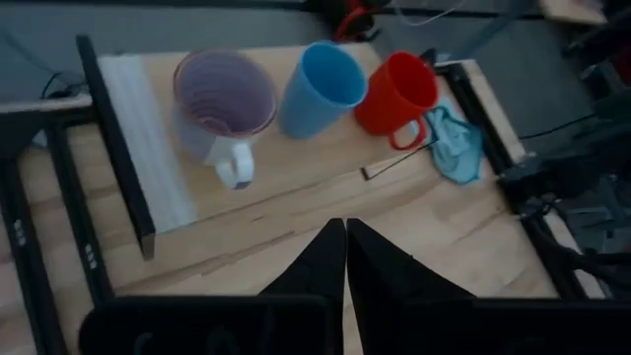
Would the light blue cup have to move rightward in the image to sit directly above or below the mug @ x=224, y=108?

no

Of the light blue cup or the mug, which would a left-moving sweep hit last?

the mug

